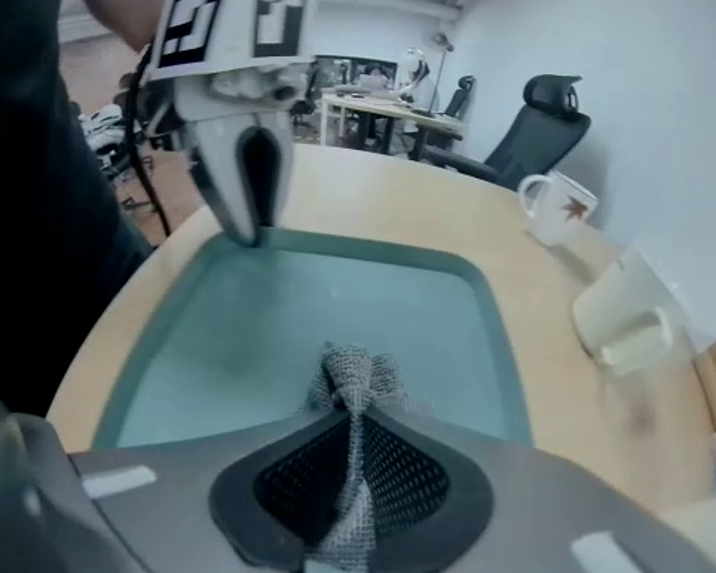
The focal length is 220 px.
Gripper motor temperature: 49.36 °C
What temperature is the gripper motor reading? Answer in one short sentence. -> The gripper motor temperature is 49.36 °C.
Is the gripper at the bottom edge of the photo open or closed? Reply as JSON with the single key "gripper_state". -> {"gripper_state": "closed"}
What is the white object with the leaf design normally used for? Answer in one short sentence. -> It is a mug, normally used for drinking hot drinks such as coffee or tea.
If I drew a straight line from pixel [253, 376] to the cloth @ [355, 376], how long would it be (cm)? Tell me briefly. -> Between pixel [253, 376] and the cloth @ [355, 376], the distance is 6.0 cm.
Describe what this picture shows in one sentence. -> A gripper holds a piece of grey knitted cloth over a teal tray on a light wooden table, with a second gripper at the upper left, white mugs on the right and an office behind.
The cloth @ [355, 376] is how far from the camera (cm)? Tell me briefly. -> The distance between the lens and the cloth @ [355, 376] is 11.3 cm.
